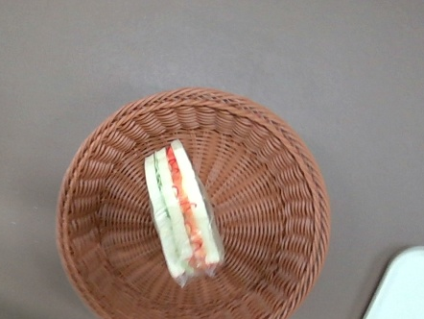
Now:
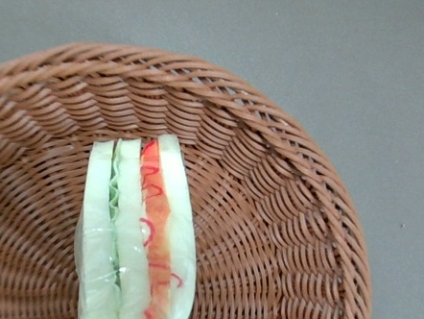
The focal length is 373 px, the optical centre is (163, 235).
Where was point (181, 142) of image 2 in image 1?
[191, 129]
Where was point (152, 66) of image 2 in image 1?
[163, 101]
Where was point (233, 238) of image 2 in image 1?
[238, 168]
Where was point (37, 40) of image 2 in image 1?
[97, 106]
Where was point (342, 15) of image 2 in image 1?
[253, 20]
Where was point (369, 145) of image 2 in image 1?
[299, 84]
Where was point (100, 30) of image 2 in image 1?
[126, 87]
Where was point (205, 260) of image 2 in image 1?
[227, 185]
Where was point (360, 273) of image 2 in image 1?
[307, 159]
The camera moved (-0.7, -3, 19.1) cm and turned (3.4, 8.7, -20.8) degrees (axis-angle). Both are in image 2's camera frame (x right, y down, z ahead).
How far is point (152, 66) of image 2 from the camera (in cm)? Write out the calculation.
Same point in image 1: (163, 101)
Lens distortion: small
Without the rotation = (163, 101) rotated by (-3.4, -8.7, 20.8) degrees = (151, 123)
Shift in y = 123 − 66 = 57 px
Pixels from centre = 123 − 235 = -112 px
Depth = (focal length × move down − pixels from centre × move ahead) ÷ shift = (373 × (-3) − (-112) × 19.1) ÷ 57 = (-1119 − (-2139.2)) ÷ 57 = 1020.2 ÷ 57 = 17.9 cm
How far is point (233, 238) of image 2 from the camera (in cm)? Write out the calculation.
Same point in image 1: (238, 168)
Lens distortion: small
Without the rotation = (238, 168) rotated by (-3.4, -8.7, 20.8) degrees = (196, 211)
Shift in x = 196 − 233 = -37 px
Pixels from centre = 196 − 163 = 33 px
Depth = (focal length × move right − pixels from centre × move ahead) ÷ shift = (373 × (-0.7) − 33 × 19.1) ÷ (-37) = (-261.1 − 630.3) ÷ (-37) = -891.4 ÷ (-37) = 24.1 cm
